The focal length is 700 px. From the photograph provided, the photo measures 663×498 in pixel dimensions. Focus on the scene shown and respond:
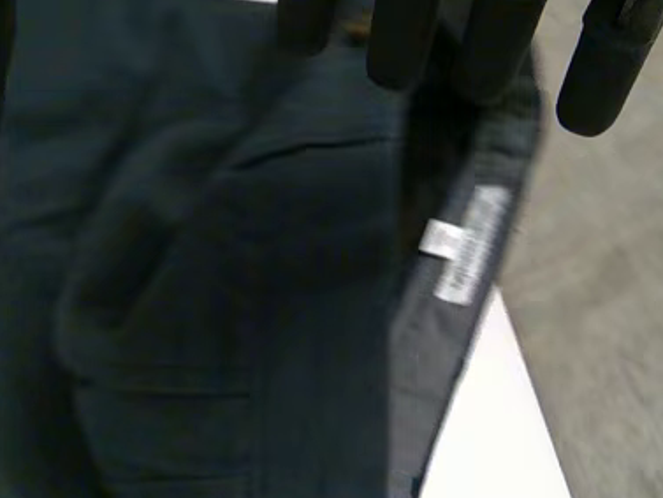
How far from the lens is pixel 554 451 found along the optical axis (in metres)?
0.61

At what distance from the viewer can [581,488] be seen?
0.60 meters

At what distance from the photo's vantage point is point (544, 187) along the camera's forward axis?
690 millimetres

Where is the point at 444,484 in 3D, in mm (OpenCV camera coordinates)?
(80, 170, 498)

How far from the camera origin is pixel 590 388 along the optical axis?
2.027 ft

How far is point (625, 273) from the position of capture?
0.62 metres

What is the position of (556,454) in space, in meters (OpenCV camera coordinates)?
(0.200, 0.184, 0.622)

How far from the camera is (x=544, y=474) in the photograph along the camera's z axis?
0.58m

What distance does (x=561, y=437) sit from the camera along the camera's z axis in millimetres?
623

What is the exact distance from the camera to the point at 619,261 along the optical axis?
0.63 meters

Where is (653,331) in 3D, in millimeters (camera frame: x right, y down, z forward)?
(272, 70, 596)

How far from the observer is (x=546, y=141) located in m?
0.70
